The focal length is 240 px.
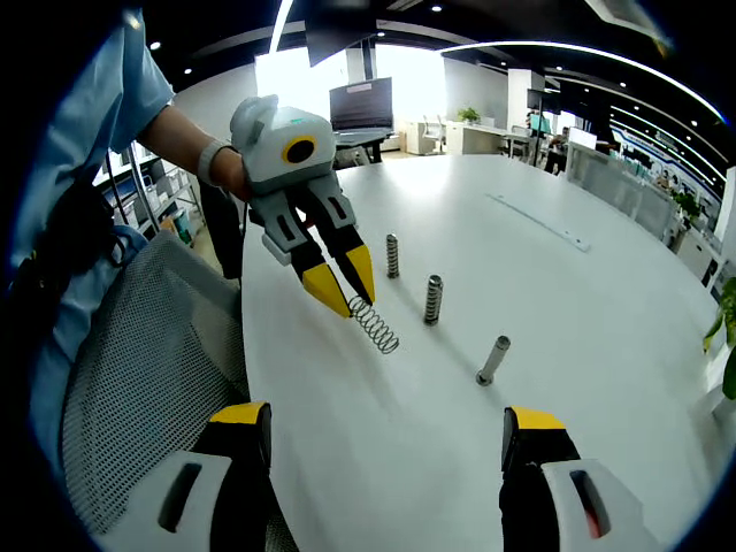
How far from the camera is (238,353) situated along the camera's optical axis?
0.919ft

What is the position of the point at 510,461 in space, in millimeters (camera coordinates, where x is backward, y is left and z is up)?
(-67, -51, -66)

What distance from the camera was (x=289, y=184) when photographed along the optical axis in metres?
0.191

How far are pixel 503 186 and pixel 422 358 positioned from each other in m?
0.600

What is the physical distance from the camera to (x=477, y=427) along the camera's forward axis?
17.0cm

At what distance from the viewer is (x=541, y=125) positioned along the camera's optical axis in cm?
217.0

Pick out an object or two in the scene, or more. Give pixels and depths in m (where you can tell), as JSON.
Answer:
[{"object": "grey mesh chair", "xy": [139, 346]}, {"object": "bare pin", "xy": [493, 360], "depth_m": 0.175}, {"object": "sprung pin", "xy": [434, 299], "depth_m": 0.232}]

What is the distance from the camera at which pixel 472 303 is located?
0.275m

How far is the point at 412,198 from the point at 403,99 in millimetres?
4241

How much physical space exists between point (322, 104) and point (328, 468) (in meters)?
4.392

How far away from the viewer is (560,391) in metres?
0.177

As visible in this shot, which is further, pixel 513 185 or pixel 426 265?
pixel 513 185

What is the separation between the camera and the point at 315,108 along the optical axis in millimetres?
3058

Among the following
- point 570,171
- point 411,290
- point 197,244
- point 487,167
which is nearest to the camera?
point 411,290

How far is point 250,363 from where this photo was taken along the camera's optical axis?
0.230 m

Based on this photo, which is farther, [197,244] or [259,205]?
[197,244]

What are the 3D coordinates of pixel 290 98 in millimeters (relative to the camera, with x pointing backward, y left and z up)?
(-2819, 1421, 3115)

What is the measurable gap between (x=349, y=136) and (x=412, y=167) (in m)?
0.342
